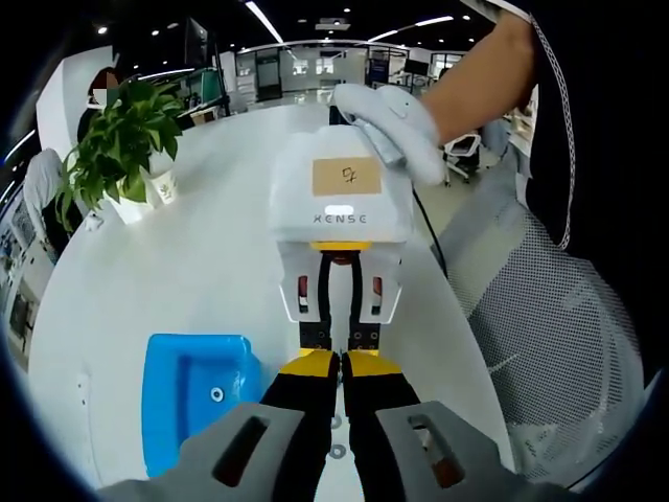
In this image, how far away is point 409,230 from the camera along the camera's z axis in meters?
0.094

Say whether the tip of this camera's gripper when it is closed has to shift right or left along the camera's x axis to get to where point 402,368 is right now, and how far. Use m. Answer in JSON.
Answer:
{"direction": "right", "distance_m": 0.061}

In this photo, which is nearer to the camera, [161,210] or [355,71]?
[161,210]

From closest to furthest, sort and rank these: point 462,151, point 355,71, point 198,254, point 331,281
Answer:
1. point 331,281
2. point 198,254
3. point 462,151
4. point 355,71

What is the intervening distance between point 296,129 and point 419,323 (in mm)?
812

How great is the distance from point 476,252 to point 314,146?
0.850 ft

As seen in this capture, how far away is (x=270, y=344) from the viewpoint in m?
0.215

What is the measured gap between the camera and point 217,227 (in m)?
0.349

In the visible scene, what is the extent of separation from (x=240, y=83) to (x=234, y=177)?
5.436 meters

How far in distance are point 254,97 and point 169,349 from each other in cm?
577.4

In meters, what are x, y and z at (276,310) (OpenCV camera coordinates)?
(-0.073, 0.067, 0.245)

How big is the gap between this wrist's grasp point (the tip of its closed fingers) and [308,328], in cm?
4.6

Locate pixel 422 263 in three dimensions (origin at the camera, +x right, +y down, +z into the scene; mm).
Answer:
(116, 14, 293)

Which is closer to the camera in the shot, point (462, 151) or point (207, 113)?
point (462, 151)

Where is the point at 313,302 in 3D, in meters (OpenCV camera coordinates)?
(-0.018, 0.035, 0.152)

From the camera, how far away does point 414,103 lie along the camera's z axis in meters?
0.076

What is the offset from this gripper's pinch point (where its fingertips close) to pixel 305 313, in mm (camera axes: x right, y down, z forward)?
(-27, -15, 38)

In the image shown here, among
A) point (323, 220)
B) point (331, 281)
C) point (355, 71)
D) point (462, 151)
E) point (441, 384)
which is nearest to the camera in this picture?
point (323, 220)

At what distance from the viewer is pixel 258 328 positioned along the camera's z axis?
22.7 centimetres

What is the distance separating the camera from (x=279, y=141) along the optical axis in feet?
2.143

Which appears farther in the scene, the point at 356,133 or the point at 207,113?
the point at 207,113

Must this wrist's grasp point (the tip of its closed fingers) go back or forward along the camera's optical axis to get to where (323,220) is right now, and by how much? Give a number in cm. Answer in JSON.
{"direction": "back", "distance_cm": 3.3}

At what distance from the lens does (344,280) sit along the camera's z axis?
0.275 meters

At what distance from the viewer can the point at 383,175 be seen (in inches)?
3.30

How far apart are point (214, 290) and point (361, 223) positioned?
0.839ft

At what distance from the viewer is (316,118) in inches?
34.94

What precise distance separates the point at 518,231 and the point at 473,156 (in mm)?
2166
